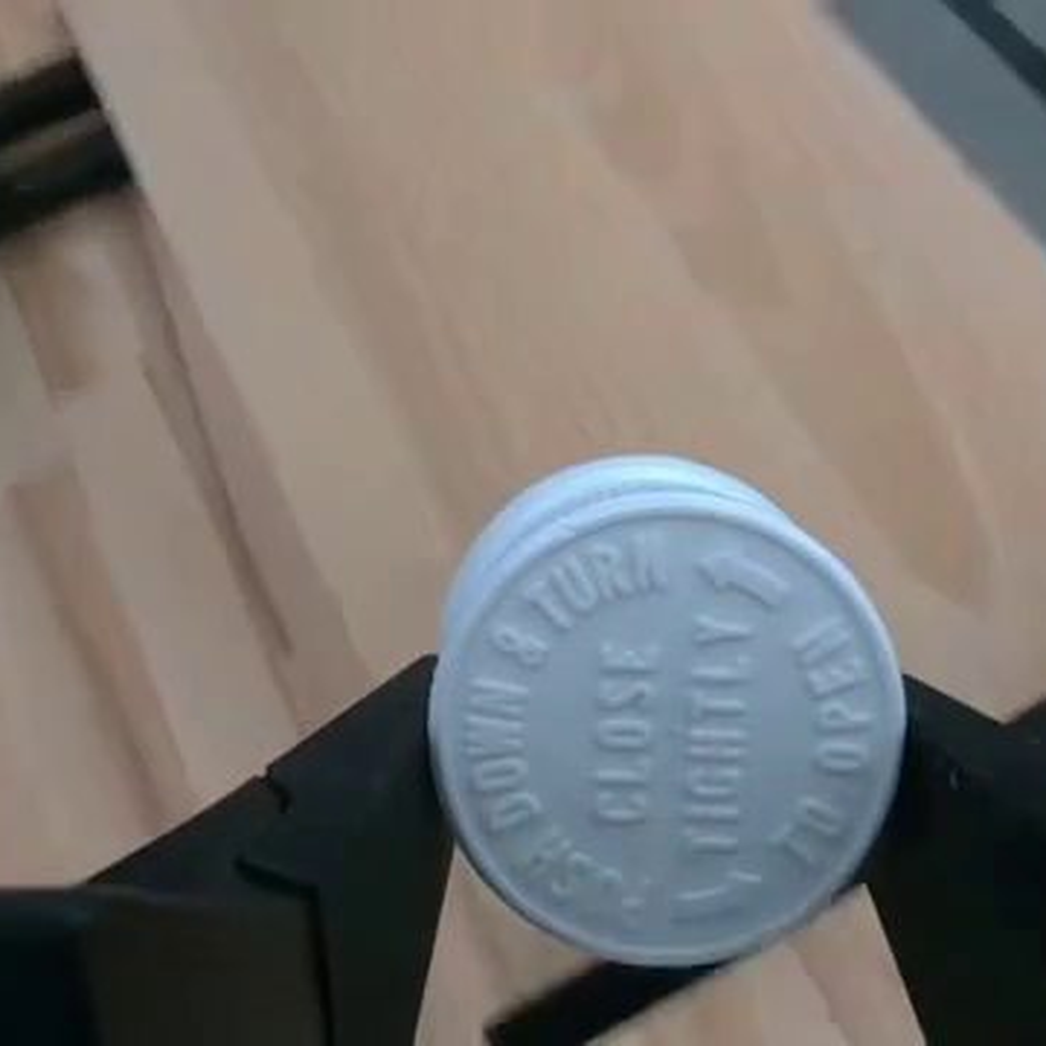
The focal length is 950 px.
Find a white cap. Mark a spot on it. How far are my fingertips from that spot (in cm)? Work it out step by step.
Where the fingertips would meet: at (660, 690), depth ≈ 10.9 cm
White cap: at (669, 707), depth ≈ 8.4 cm
Forward = object depth - fingertip depth = 8.4 - 10.9 = -2.5 cm
Right of the fingertips ≈ -0.2 cm
Down from the fingertips ≈ -0.3 cm
Distance = √(forward² + right² + down²) = √((-2.5)² + (-0.2)² + (-0.3)²) = 2.5 cm
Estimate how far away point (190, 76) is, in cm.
27.9
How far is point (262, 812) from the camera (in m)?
0.068
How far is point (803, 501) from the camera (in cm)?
21.5
